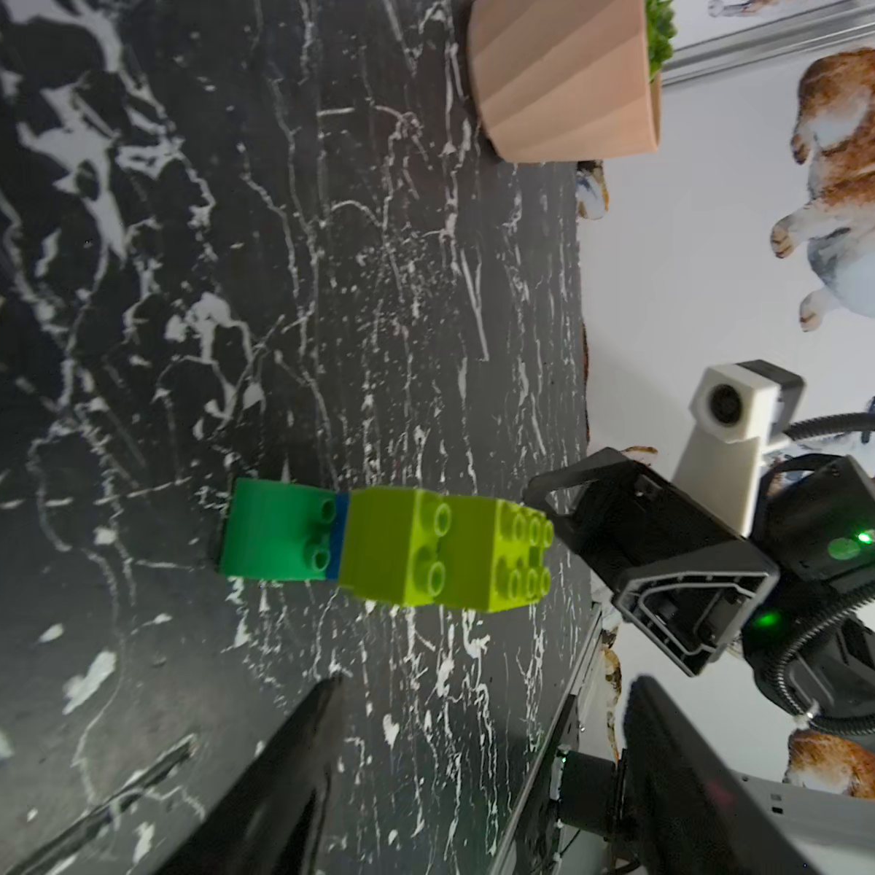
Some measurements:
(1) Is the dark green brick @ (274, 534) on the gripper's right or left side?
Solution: Left.
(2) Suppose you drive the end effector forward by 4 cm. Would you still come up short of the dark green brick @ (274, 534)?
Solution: Yes.
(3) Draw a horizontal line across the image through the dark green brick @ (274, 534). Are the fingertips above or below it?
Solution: Below.
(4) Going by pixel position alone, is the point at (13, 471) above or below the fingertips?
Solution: Above.
